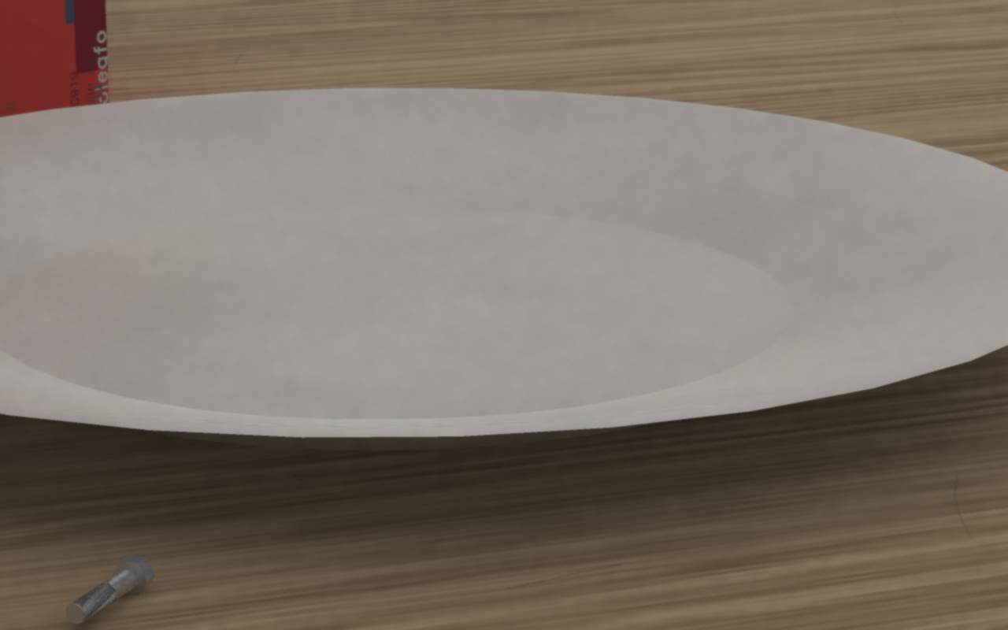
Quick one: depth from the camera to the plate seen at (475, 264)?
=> In camera coordinates, the plate seen at (475, 264) has a depth of 58.1 centimeters.
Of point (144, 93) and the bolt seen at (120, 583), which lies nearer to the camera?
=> Out of point (144, 93) and the bolt seen at (120, 583), closest to the camera is the bolt seen at (120, 583).
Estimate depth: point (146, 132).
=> The distance between the lens and point (146, 132) is 64.5 centimeters.
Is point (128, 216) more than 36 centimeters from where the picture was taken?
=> yes
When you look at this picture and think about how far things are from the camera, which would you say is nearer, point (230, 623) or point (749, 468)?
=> Looking at point (230, 623) and point (749, 468), the camera sits closer to point (230, 623).
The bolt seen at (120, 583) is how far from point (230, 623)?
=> The segment joining point (230, 623) and the bolt seen at (120, 583) has a length of 1.7 centimeters.
